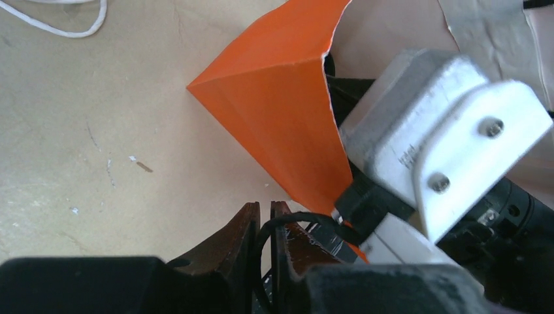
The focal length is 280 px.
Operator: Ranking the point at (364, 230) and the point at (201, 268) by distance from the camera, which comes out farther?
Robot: point at (364, 230)
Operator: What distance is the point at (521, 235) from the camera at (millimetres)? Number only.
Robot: 139
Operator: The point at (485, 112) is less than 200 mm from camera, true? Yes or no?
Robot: yes
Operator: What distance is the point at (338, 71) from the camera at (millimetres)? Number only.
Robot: 304
